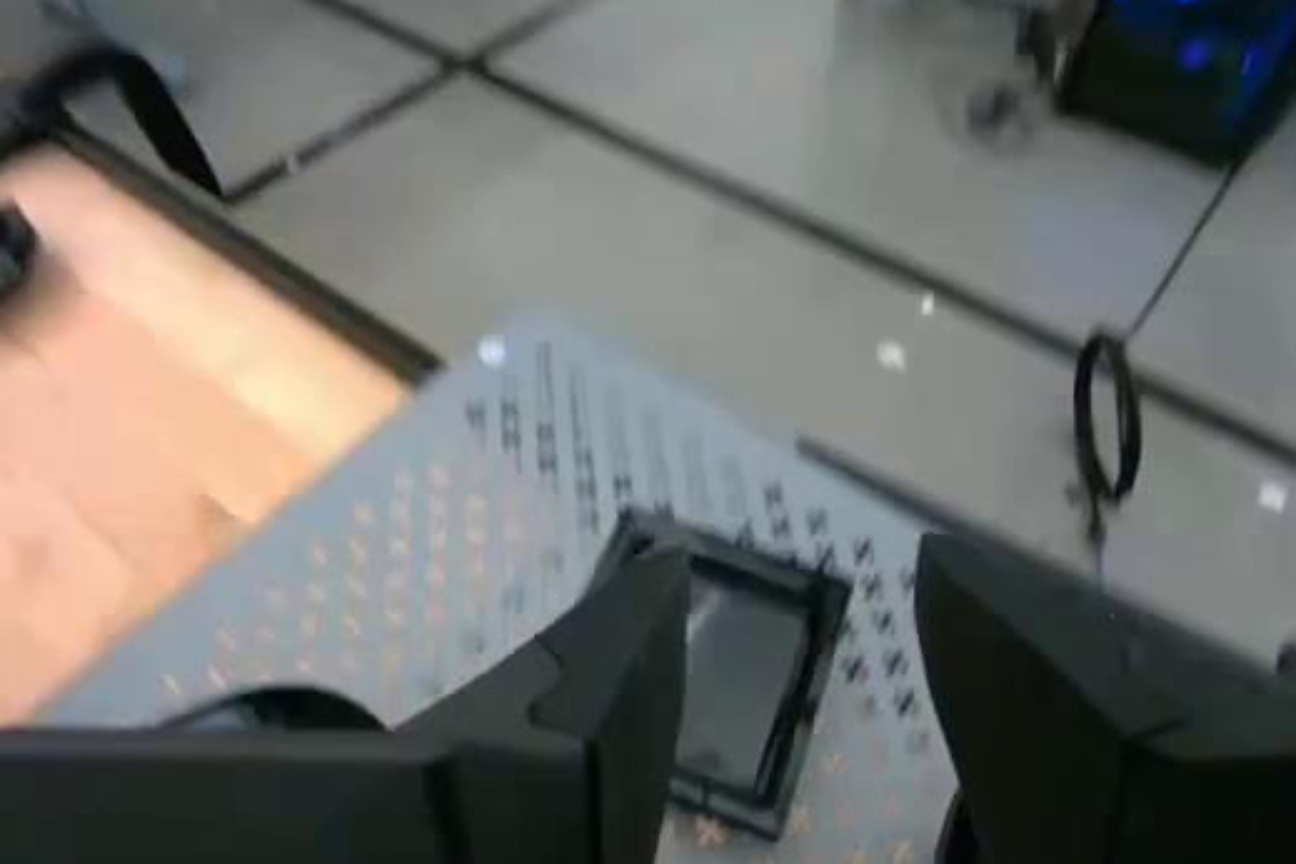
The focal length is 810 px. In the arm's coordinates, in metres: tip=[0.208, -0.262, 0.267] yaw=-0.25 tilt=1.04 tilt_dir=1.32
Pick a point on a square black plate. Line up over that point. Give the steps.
Square black plate: at (752, 662)
Spot straight below the gripper: (764, 768)
Error right in the picture ~ -0.003 m
Error up in the picture ~ 0.023 m
Picture right, in the arm's axes = (cos(yaw), sin(yaw)) = (cos(-0.25), sin(-0.25)) = (0.969, -0.247)
Picture up, in the arm's axes = (-sin(yaw), cos(yaw)) = (0.247, 0.969)
Move = error right * picture right + error up * picture up = -0.003 * (0.969, -0.247) + 0.023 * (0.247, 0.969) = (0.003, 0.023) m
New position = tip + move = (0.208, -0.262) + (0.003, 0.023) = (0.211, -0.239) m
Distance to move = sqrt(0.003**2 + 0.023**2) = 0.023 m
Lined up before moving (within 0.02 m)? 0.023 >= 0.02, so no
